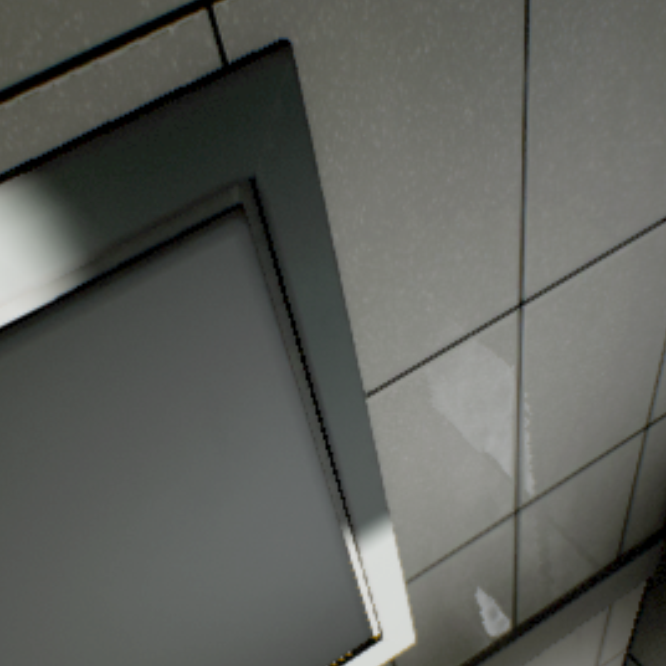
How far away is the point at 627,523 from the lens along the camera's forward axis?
2.79 m

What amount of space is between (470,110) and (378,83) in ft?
0.65

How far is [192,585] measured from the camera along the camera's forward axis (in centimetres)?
161

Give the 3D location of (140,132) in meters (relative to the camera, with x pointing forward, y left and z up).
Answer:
(1.02, 0.24, 0.24)

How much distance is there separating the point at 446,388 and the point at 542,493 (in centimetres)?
75

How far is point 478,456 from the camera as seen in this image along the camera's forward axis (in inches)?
77.7

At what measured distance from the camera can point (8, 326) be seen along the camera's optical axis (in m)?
1.08

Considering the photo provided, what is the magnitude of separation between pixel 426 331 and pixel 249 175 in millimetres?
580

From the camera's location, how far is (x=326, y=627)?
2032mm

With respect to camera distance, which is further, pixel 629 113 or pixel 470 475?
pixel 470 475

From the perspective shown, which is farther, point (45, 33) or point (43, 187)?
point (43, 187)

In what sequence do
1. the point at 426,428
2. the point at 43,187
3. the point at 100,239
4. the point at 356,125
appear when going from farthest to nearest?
the point at 426,428, the point at 356,125, the point at 100,239, the point at 43,187

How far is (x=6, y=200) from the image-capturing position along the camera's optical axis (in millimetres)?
974

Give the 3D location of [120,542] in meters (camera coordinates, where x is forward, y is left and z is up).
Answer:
(1.42, 0.40, -0.39)

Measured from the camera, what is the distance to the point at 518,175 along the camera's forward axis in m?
1.48

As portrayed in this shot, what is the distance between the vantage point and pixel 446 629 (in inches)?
98.5

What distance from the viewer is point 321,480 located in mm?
1653

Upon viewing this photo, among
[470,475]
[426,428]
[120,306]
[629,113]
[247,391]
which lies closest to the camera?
[120,306]

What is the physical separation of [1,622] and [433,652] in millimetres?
1610

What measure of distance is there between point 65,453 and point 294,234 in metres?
0.50

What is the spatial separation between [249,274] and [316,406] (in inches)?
14.1

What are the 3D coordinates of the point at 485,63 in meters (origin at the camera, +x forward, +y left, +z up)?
(1.30, -0.23, 0.41)

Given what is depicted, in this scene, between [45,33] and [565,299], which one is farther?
[565,299]
